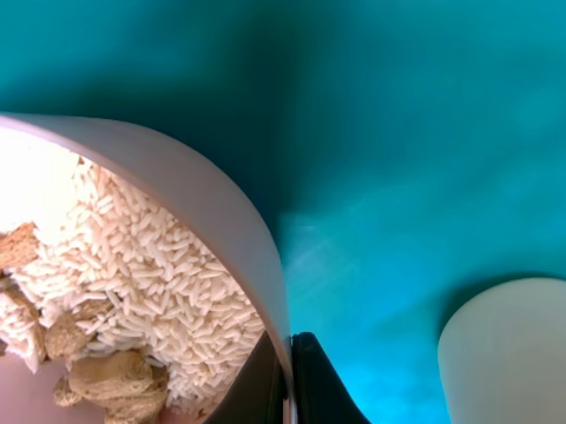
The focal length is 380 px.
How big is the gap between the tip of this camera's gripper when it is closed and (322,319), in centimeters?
4.6

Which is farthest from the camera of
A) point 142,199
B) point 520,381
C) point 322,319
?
point 322,319

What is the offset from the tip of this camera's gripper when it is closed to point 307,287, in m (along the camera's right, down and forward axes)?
(0.008, -0.008, 0.038)

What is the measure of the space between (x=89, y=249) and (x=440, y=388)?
14.0cm

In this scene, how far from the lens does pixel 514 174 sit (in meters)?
0.110

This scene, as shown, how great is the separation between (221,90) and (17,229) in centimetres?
7.6

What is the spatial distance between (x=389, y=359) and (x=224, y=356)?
0.065m

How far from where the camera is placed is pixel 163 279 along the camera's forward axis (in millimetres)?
116

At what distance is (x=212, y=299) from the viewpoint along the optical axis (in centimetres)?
11.7

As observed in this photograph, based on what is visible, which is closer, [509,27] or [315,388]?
[315,388]

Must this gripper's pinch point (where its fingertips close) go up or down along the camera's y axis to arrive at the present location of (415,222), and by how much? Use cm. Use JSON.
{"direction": "up", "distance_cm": 3.1}

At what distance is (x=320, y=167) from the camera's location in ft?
0.370

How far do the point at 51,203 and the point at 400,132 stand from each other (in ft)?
0.340

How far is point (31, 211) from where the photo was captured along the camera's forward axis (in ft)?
0.379

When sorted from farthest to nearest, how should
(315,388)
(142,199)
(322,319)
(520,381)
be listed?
(322,319), (142,199), (520,381), (315,388)

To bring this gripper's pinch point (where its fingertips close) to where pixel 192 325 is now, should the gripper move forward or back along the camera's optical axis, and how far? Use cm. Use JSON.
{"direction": "forward", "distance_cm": 2.4}

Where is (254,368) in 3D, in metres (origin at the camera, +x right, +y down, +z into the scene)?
(-0.005, 0.030, 0.072)

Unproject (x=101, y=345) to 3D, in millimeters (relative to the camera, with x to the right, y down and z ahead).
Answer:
(-60, 44, 126)

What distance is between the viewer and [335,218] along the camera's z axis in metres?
0.120

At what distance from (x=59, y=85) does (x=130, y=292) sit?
0.063 metres

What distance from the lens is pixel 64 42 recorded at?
10.2 cm

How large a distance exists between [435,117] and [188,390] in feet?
0.378

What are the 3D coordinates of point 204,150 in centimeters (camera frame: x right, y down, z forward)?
(-2.3, -1.8, 11.3)

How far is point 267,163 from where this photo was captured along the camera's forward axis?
0.113m

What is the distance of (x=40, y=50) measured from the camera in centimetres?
10.4

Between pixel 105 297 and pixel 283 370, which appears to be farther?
pixel 105 297
